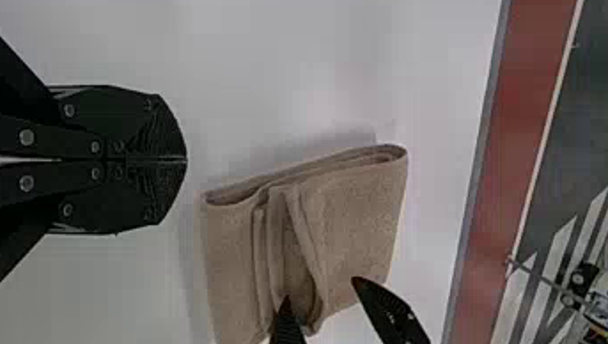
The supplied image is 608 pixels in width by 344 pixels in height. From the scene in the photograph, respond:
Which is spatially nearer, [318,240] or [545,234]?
[318,240]

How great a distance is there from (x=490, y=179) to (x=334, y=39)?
2554 millimetres

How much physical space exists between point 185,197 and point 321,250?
13.3 cm

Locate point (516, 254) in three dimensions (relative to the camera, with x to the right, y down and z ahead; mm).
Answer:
(1985, 769, 3534)

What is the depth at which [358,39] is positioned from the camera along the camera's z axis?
35.5 centimetres

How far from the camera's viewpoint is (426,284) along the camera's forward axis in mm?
642

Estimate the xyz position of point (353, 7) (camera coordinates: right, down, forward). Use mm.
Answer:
(44, -147, 336)

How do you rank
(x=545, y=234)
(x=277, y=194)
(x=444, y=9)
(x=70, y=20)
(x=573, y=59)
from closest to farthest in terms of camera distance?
(x=70, y=20) → (x=277, y=194) → (x=444, y=9) → (x=573, y=59) → (x=545, y=234)

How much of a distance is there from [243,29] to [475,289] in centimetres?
347.0

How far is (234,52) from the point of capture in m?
0.29

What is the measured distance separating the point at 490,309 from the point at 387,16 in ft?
13.18

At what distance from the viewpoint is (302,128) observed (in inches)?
14.10

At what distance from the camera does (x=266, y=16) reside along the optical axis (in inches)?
11.47

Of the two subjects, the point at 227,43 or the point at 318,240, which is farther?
the point at 318,240

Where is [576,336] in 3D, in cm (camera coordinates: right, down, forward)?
(530.2, 318.6, 734.4)

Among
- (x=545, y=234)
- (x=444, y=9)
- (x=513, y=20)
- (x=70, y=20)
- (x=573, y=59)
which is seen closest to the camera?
(x=70, y=20)

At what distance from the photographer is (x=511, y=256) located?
343.6 centimetres

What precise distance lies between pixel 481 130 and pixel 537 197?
5.110 ft

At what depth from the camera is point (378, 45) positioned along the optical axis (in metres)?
0.37

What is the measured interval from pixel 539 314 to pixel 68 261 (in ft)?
20.15

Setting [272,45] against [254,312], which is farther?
[254,312]

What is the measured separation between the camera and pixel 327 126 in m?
0.38

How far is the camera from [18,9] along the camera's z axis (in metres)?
0.21
